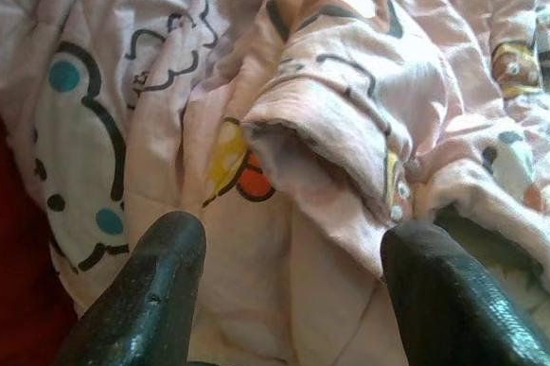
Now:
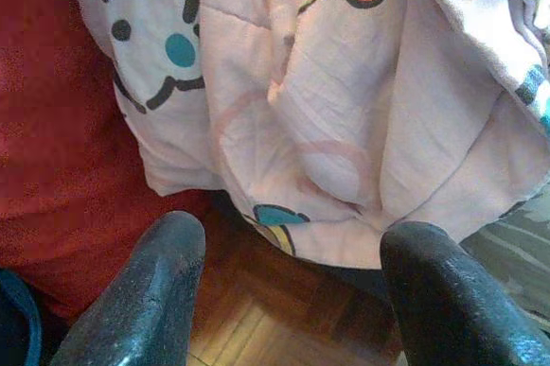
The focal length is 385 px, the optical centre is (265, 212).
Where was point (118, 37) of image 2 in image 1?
[53, 208]
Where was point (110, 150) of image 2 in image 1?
[44, 303]
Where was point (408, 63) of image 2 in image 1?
[297, 249]
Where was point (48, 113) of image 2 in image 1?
out of view
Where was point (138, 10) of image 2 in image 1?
[72, 189]
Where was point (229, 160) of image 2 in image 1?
hidden
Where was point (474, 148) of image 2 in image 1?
[365, 318]
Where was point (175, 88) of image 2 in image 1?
[105, 252]
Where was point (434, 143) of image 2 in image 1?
[330, 313]
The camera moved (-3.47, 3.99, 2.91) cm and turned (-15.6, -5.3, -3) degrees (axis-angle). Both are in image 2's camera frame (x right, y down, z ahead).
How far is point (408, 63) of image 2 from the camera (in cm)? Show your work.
In image 1: (297, 249)
Lens distortion: small
Without the rotation = (297, 249) rotated by (15.6, 5.3, 3) degrees = (335, 146)
Shift in y = 146 - 63 = 83 px
Pixels from centre = 146 - 212 = -66 px
Depth = (focal length * move down - pixels from centre * move ahead) / shift = (385 * 3.99 - (-66) * 2.91) / 83 = (1536.15 - (-192.06)) / 83 = 1728.21 / 83 = 20.8 cm
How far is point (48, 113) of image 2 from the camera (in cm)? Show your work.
In image 1: out of view, so can't triangulate
Depth by eye ~ 37.9 cm
